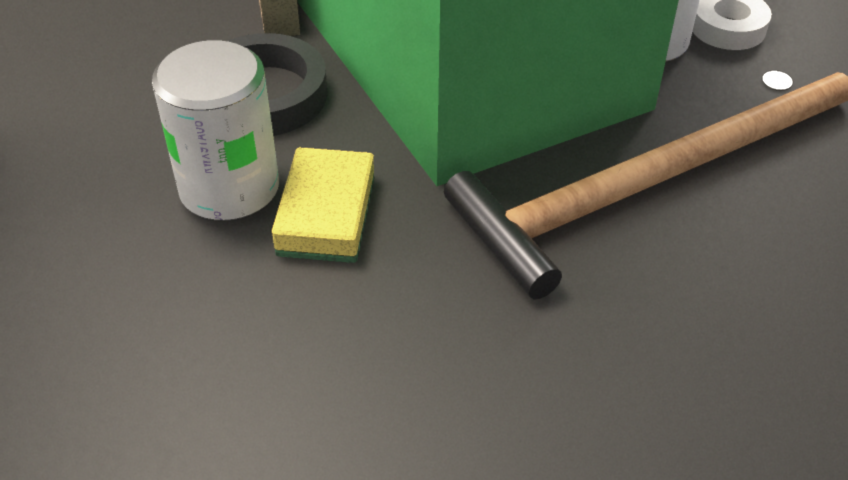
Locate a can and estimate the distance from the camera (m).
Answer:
(217, 128), 0.660 m

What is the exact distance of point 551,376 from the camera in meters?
0.633

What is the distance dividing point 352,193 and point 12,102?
31.5cm

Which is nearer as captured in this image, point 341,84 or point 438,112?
point 438,112

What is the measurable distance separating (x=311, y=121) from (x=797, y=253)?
14.97 inches

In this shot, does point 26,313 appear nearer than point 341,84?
Yes

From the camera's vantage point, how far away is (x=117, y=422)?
1.996 feet

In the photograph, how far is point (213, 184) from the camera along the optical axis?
69.5 centimetres

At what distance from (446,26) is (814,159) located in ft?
1.053

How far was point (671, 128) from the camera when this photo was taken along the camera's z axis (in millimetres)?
799

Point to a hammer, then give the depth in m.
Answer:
[620, 182], 0.723 m

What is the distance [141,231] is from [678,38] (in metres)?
0.462

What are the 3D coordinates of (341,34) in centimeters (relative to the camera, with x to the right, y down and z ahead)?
(-6.9, -17.1, 83.6)

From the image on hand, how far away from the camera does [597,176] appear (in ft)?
2.373

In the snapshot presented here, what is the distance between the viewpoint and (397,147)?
2.567ft

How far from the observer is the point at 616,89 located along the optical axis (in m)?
0.775

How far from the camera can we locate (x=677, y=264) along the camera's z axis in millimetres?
699

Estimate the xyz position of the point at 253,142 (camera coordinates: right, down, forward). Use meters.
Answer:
(-0.116, -0.066, 0.685)

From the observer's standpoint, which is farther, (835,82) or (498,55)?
(835,82)
